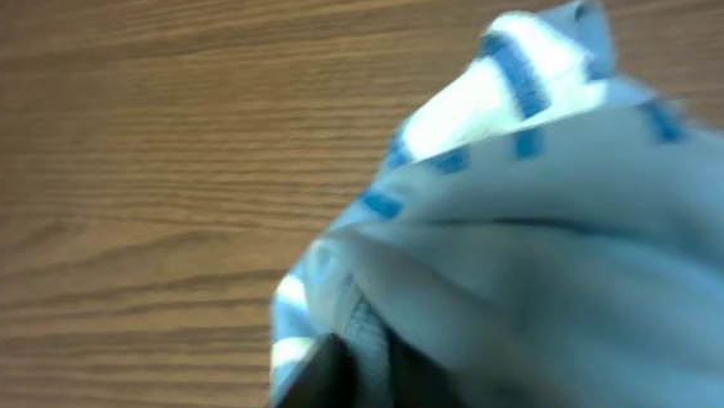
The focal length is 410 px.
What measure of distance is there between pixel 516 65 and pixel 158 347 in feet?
0.56

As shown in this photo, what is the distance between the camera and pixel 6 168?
22.1cm

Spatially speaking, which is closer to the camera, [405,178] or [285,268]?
[405,178]

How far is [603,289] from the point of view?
0.343 ft

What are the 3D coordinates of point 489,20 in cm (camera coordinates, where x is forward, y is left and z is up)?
(15.1, -4.7, 6.8)

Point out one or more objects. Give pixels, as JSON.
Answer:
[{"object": "pale blue fabric", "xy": [562, 207]}]

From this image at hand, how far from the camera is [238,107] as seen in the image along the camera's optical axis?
0.18m

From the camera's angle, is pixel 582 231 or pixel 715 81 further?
pixel 715 81

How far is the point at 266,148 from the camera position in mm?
173

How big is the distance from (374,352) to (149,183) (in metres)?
0.15

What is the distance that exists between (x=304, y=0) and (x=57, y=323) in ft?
0.61

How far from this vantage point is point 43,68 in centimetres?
22.5

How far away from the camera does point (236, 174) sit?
17.5cm

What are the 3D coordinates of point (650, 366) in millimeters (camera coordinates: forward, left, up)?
(102, -73, -41)

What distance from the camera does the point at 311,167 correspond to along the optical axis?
0.16 meters

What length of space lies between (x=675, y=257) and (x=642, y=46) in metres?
0.07

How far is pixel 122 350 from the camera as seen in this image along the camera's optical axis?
0.18 m

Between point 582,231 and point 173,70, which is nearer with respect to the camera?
point 582,231
